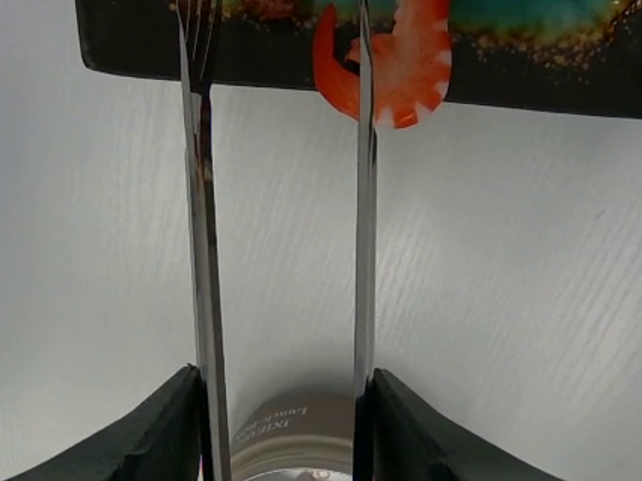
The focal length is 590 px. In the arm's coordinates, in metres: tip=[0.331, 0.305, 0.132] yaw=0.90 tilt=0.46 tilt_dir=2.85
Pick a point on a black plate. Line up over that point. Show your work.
Black plate: at (597, 45)
Where the gripper would land: (339, 229)
Offset right in the image: about 0.087 m
Offset up in the image: about 0.074 m
Image right, in the arm's axes = (cos(yaw), sin(yaw)) = (cos(0.90), sin(0.90)) = (0.622, 0.783)
Image up, in the arm's axes = (-sin(yaw), cos(yaw)) = (-0.783, 0.622)
Move = offset right * image right + offset up * image up = 0.087 * (0.622, 0.783) + 0.074 * (-0.783, 0.622) = (-0.004, 0.114) m
New position = tip + move = (0.331, 0.305) + (-0.004, 0.114) = (0.327, 0.419) m
Distance to move = sqrt((-0.004)^2 + 0.114^2) = 0.114 m
Lined up before the move (within 0.02 m)? 0.114 >= 0.02, so no
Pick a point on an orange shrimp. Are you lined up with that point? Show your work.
Orange shrimp: at (413, 56)
Where the gripper would land: (339, 229)
Offset right in the image: about 0.027 m
Offset up in the image: about 0.072 m
Image right, in the arm's axes = (cos(yaw), sin(yaw)) = (cos(0.90), sin(0.90)) = (0.622, 0.783)
Image up, in the arm's axes = (-sin(yaw), cos(yaw)) = (-0.783, 0.622)
Move = offset right * image right + offset up * image up = 0.027 * (0.622, 0.783) + 0.072 * (-0.783, 0.622) = (-0.040, 0.066) m
New position = tip + move = (0.331, 0.305) + (-0.040, 0.066) = (0.291, 0.371) m
Distance to move = sqrt((-0.040)^2 + 0.066^2) = 0.077 m
Lined up (within 0.02 m)? 0.077 >= 0.02, so no
